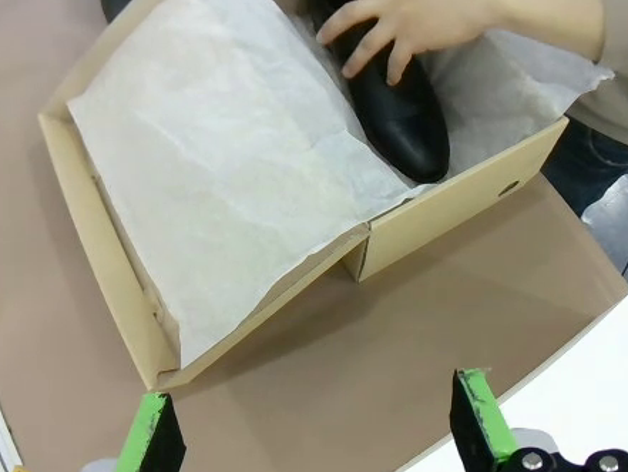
Question: Is pixel (73, 160) set back farther from the camera than pixel (445, 337)? Reply YES or NO.
Answer: YES.

Question: distance from camera to the tissue paper at (221, 141)?
Answer: 41.5 cm.

Question: So how far away from us is the packed shoe at (400, 114) in this picture?
Answer: 44.0 cm.

Question: How far is pixel (396, 283) from where the picture was taken?
Answer: 45.2 cm.

Question: Roughly how far is pixel (269, 188) from the packed shoe at (400, 114) in the actual scene?
Answer: 13.6 cm.

